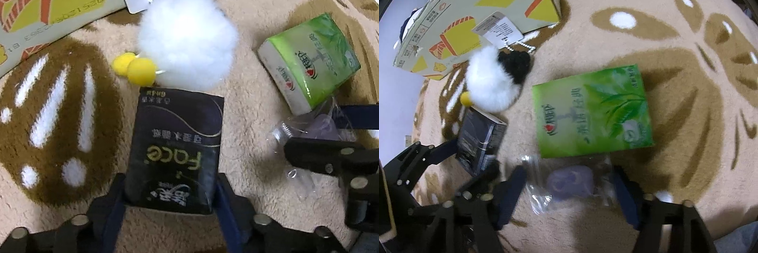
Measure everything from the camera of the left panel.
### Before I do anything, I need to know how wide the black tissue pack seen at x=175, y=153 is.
To fit around the black tissue pack seen at x=175, y=153, the fingers should spread 42 millimetres.

